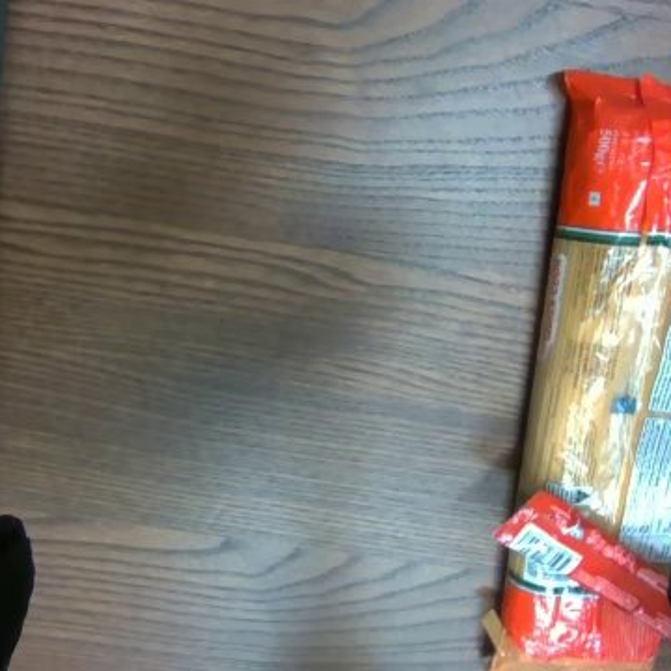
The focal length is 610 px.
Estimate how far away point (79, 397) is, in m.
0.30
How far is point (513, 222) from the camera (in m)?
0.28
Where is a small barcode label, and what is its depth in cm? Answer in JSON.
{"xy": [545, 550], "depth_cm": 30.1}
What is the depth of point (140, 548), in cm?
32.8
